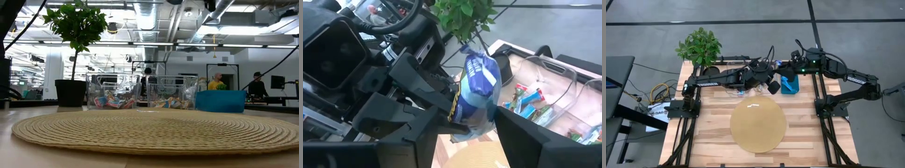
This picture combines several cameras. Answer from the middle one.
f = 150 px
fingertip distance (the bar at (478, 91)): 3 cm
